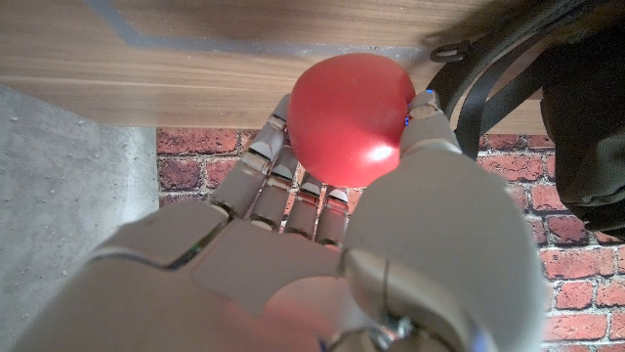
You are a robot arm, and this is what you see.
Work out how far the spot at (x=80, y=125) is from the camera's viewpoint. about 37.4 cm
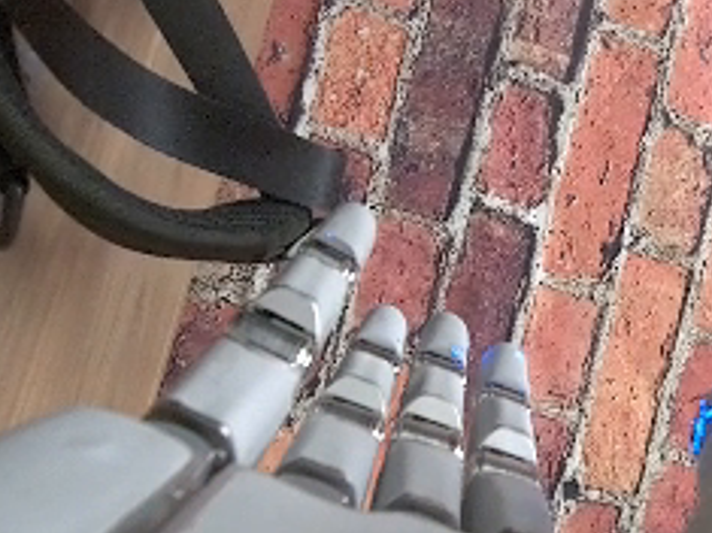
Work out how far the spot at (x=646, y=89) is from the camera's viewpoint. about 54.7 cm
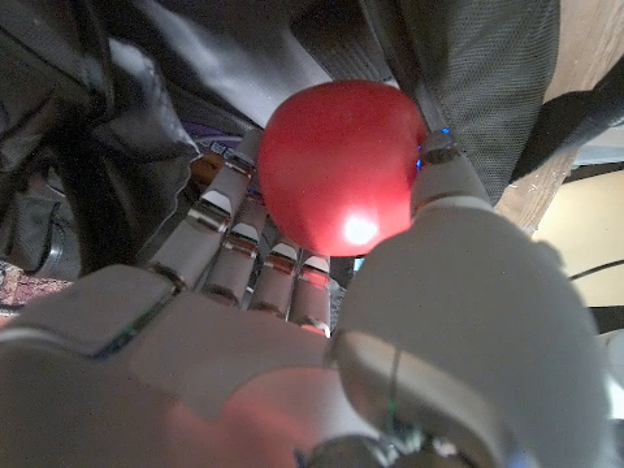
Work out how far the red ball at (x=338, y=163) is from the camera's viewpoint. about 10.3 cm
